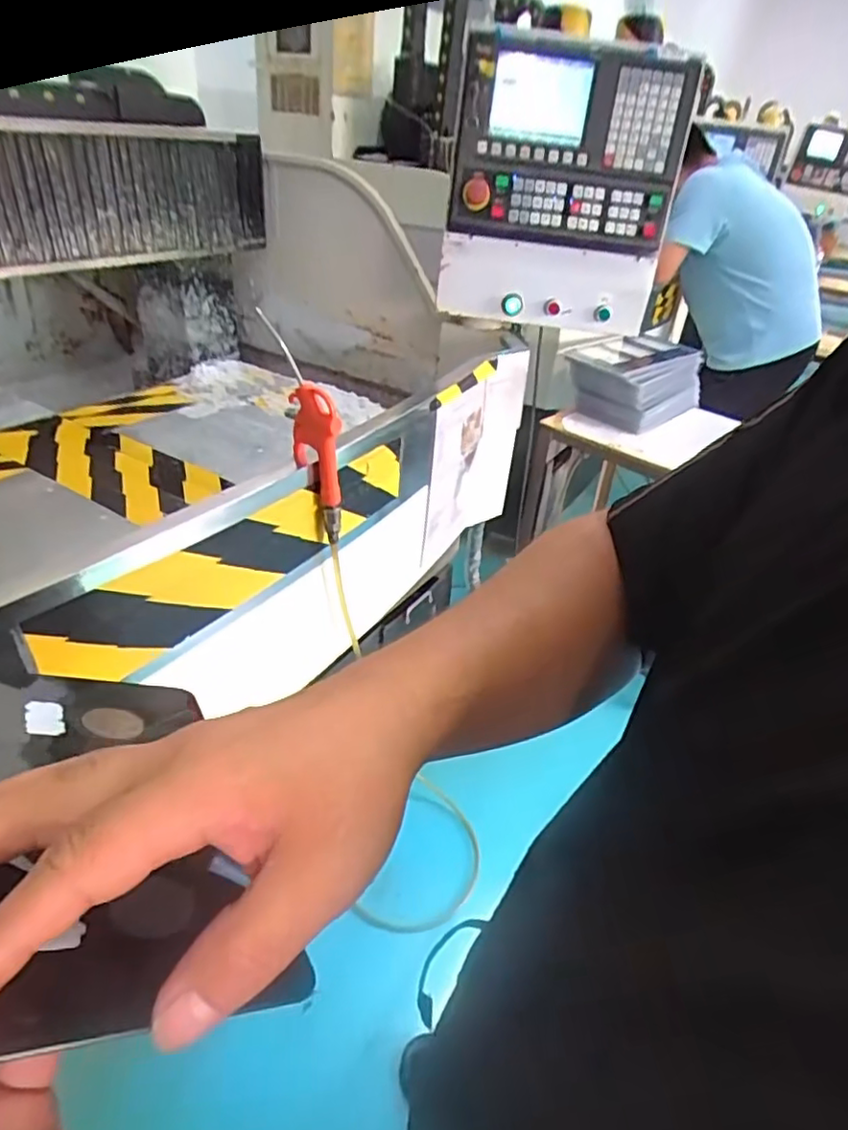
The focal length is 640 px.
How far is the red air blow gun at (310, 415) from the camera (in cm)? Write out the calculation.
Endpoints: (277, 330), (332, 545)
True size: about 25.6 cm
Size in pixels = sqrt((332 - 277)^2 + (545 - 330)^2) = 222 px
Distance from the camera = focal length * true size / size in pixels = 640 * 25.6 / 222 = 73.8 cm
